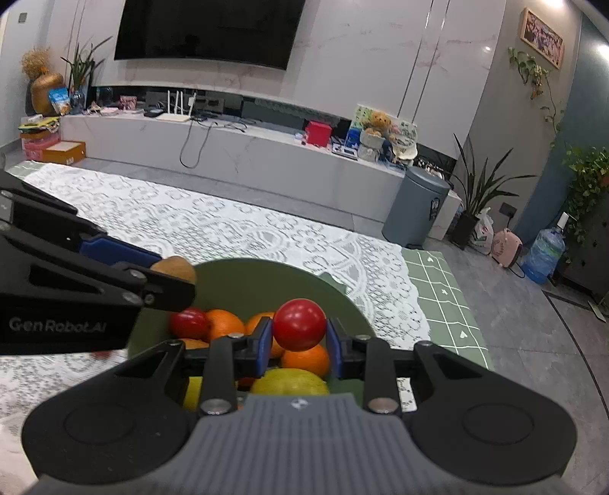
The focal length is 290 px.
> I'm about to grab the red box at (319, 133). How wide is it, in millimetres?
140mm
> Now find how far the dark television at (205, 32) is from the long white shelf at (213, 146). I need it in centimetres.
73.1cm
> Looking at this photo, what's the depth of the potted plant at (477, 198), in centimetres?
151.7cm
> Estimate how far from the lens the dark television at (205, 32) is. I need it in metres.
1.199m
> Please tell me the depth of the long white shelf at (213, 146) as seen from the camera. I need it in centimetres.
145.1cm
